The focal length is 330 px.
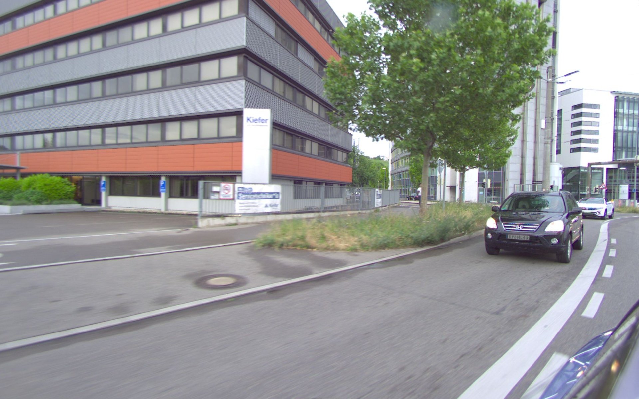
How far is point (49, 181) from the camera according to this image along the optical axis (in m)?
27.2

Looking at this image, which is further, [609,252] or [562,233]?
[609,252]

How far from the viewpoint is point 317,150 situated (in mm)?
33859

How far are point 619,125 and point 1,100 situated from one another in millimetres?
102786

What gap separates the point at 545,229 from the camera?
24.4 feet

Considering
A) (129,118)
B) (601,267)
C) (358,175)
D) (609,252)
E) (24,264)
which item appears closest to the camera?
(24,264)

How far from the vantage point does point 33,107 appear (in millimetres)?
31891

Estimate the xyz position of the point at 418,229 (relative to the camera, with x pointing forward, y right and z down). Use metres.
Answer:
(10.21, 3.18, 1.01)

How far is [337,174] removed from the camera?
37581 millimetres

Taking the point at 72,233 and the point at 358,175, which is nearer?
the point at 72,233

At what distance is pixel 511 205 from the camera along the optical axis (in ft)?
32.4

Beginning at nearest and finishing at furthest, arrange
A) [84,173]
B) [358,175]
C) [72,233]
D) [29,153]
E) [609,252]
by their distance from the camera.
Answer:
1. [609,252]
2. [72,233]
3. [84,173]
4. [29,153]
5. [358,175]

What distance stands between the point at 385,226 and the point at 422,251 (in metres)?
1.78

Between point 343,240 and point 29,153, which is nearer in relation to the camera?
point 343,240

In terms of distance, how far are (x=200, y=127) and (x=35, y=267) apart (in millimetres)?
19265

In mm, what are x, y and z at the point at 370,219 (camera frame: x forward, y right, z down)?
(11419, 1897, 785)

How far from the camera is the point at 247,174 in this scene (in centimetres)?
1451

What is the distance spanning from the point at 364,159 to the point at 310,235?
36.8m

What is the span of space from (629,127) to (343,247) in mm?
90377

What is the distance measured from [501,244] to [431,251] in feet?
5.43

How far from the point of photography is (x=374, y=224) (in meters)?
11.3

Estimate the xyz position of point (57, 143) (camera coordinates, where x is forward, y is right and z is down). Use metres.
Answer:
(31.28, -24.41, -4.77)

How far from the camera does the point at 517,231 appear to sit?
7.72 m
